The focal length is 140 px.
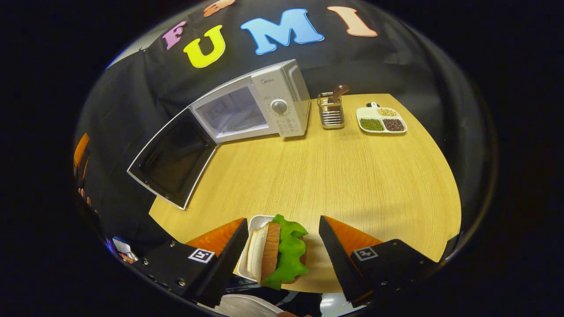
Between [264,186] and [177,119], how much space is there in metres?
0.405

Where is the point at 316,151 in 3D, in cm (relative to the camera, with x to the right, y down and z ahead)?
(8.8, -2.9, 37.2)

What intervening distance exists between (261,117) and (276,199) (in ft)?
1.200

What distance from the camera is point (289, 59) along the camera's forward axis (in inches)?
19.53

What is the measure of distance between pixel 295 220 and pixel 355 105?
0.530 m

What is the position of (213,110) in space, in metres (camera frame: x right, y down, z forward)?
(-0.297, -0.243, 0.505)

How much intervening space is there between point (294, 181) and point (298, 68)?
46.9cm

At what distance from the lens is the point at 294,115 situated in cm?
36.4

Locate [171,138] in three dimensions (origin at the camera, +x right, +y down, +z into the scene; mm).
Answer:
(-367, -84, 347)

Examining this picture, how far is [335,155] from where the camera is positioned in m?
0.340

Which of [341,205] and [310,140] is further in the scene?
[310,140]

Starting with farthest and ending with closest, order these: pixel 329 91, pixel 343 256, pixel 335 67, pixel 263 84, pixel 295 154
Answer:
pixel 329 91
pixel 335 67
pixel 295 154
pixel 263 84
pixel 343 256

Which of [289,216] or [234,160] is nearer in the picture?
[289,216]

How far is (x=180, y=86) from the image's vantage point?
2.006ft

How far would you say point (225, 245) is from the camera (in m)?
0.085

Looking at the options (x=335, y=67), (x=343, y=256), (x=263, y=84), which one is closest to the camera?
(x=343, y=256)

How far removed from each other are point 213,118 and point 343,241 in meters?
0.612

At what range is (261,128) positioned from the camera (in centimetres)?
46.6

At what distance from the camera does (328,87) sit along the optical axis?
0.571m

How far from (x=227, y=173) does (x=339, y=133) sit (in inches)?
14.82

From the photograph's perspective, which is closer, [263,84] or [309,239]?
[309,239]

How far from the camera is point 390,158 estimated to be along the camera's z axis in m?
0.272

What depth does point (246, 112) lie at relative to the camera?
22.94 inches
